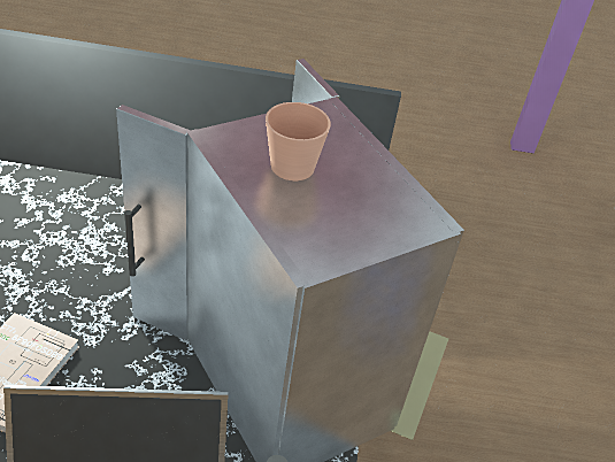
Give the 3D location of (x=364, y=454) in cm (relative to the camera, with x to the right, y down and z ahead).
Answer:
(15.2, 58.9, 200.9)

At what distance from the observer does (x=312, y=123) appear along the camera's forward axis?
3.348 ft

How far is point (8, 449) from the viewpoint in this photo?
1.089 m

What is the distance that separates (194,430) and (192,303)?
0.812 ft

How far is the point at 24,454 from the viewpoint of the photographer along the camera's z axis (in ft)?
3.585

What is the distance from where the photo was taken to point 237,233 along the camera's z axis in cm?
100.0

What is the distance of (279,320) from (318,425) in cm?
25.9

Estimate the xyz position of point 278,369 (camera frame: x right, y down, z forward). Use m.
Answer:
(-0.038, 0.182, 1.005)

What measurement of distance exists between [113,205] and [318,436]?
0.722 m

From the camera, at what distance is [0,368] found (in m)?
1.270

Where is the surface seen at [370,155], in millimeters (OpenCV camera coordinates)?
(88, -105, 1071)

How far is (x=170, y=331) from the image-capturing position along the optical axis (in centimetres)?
137.5

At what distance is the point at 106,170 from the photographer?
183.9 cm

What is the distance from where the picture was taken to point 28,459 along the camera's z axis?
109.5cm

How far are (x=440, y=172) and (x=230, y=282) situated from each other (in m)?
1.962

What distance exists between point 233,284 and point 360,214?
214 millimetres

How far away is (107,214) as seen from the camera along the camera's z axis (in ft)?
5.217
